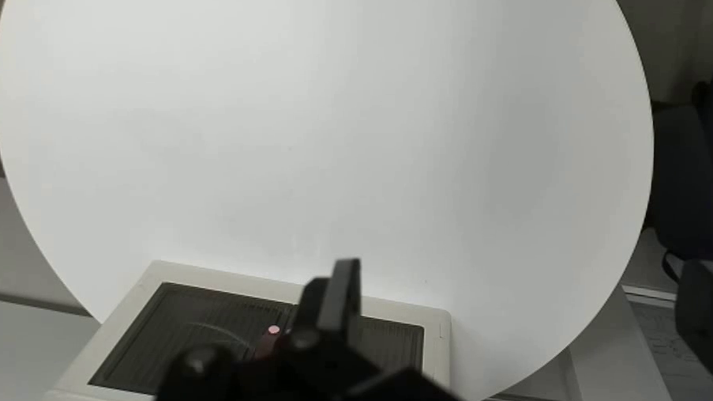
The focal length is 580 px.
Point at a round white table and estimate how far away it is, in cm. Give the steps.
Pixel: (329, 112)
Edges: (4, 166), (651, 166)
Span in the image = 651 − 4 = 647 px
Actual span ≈ 92.8 cm
Depth = focal length × actual span ÷ span in the image = 580 × 92.8 ÷ 647 = 83.2 cm
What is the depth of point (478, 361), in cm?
96.9
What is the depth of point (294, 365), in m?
0.108
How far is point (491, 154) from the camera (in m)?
0.785
